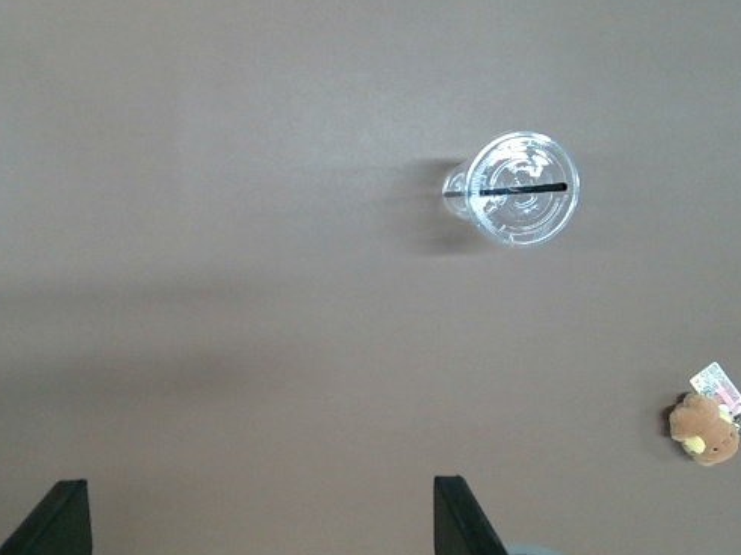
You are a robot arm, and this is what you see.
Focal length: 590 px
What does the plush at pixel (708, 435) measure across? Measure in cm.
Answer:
7.7
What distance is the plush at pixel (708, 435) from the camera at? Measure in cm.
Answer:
63.9
